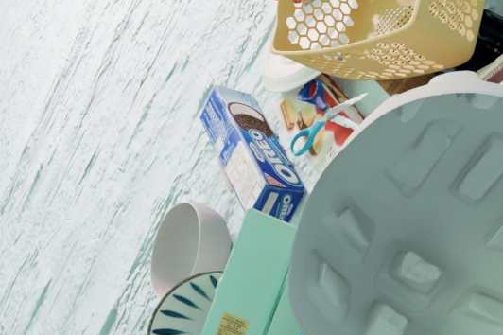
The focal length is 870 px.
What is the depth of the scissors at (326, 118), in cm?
92.0
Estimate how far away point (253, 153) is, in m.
1.046
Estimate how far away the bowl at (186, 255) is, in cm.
111.8
